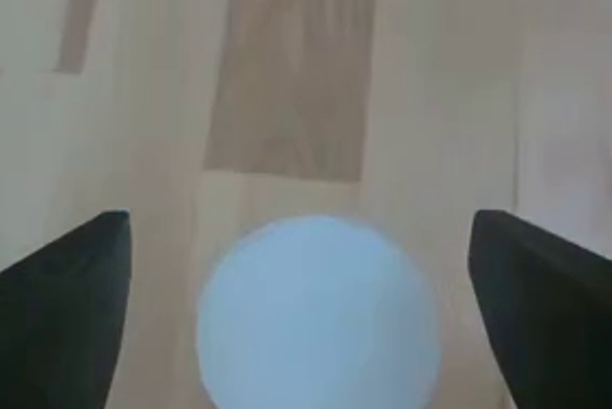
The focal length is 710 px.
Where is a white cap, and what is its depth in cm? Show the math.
Location: (314, 340)
Endpoints: (197, 342), (440, 342)
Span in pixels = 440 − 197 = 243 px
Actual span ≈ 4.4 cm
Distance from the camera = focal length × actual span / span in pixels = 710 × 4.4 / 243 = 12.9 cm
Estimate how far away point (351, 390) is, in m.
0.126
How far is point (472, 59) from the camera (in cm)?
21.1
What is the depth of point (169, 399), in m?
0.193
